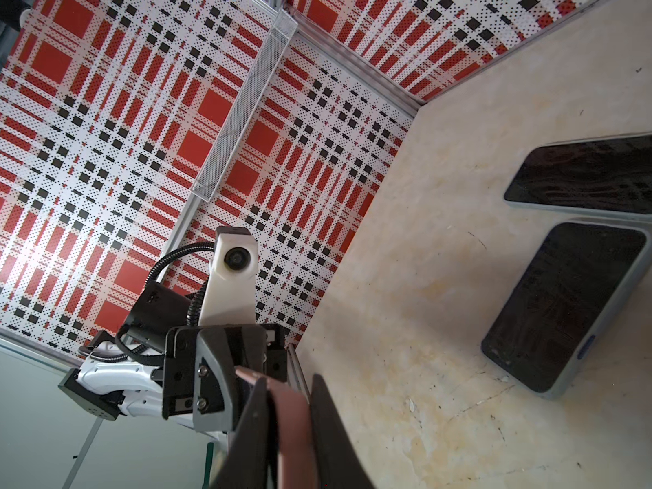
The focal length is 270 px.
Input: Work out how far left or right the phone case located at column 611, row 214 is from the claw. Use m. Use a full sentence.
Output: Taken left-right from the claw, the phone case located at column 611, row 214 is located 0.292 metres right.
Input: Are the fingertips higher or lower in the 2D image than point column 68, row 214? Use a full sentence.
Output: In the 2D image, the fingertips appear lower than point column 68, row 214.
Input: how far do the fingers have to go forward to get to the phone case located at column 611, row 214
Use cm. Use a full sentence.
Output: The gripper's remaining advance to be level with the phone case located at column 611, row 214 is 16.2 centimetres.
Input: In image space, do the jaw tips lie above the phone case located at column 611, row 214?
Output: No.
